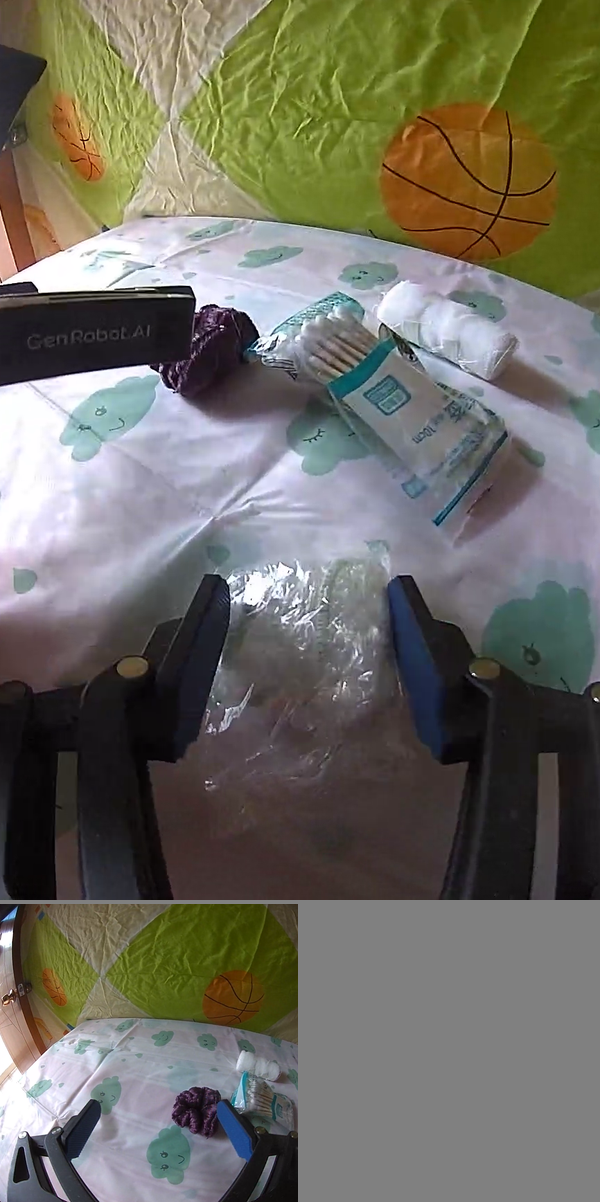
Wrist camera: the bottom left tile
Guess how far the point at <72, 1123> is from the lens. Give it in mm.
~74 mm.
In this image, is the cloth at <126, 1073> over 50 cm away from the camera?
No.
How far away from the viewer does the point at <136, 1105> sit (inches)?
~6.8 in.
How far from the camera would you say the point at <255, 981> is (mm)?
~203 mm.
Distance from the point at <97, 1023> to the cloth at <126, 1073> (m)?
~0.258 m.
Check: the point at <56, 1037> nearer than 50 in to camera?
Yes.
